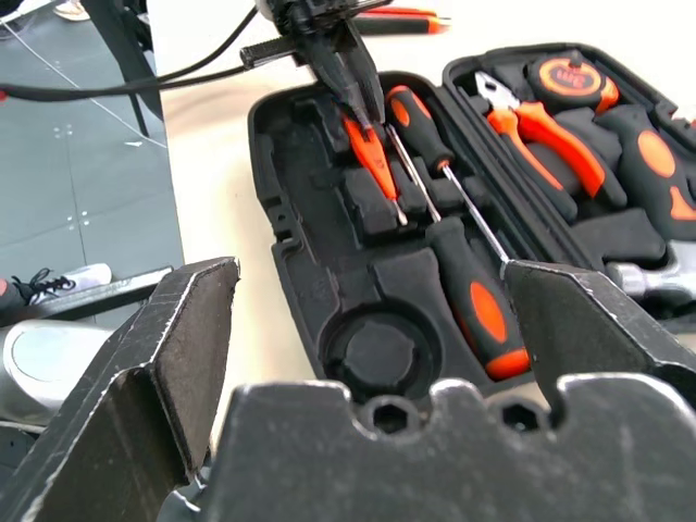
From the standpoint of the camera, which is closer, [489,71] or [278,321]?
[278,321]

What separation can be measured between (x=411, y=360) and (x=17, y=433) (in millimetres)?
317

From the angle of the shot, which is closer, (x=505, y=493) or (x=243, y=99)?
(x=505, y=493)

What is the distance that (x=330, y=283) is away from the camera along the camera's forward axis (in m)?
0.225

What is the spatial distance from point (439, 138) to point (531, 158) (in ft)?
0.194

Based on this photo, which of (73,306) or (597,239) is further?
(73,306)

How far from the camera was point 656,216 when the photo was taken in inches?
9.60

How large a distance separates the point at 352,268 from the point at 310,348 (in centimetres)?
6.1

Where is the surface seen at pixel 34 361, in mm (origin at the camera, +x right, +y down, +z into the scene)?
(-253, 85, 346)

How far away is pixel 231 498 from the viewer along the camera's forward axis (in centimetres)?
4.1

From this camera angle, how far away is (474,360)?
198mm

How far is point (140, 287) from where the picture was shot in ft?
3.114

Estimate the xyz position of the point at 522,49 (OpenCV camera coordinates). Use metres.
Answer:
(0.138, -0.163, 0.339)

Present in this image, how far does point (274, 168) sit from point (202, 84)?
0.508 ft

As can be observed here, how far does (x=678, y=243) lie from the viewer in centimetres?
23.4

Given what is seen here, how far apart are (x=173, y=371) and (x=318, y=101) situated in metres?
0.282

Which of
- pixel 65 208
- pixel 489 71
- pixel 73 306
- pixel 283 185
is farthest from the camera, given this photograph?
pixel 65 208

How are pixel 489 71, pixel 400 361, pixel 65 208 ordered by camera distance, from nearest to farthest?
pixel 400 361, pixel 489 71, pixel 65 208

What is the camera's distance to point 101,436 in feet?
0.175

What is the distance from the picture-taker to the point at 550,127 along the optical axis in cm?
28.6

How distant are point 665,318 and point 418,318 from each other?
0.124 m

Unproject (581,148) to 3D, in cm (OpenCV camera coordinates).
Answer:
(14.8, -6.9, 27.2)

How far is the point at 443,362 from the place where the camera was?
0.198 meters
